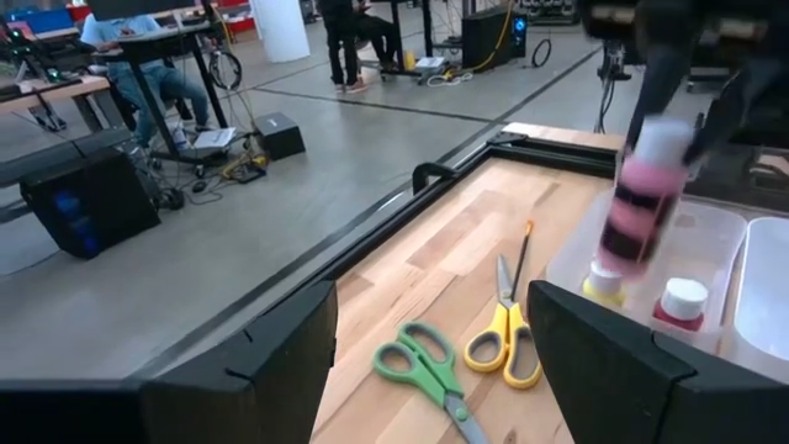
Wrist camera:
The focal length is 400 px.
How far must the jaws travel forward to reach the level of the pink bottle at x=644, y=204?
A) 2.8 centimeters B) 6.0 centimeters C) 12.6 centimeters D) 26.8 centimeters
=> C
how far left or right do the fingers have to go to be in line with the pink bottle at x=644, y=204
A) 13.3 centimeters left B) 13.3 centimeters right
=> B
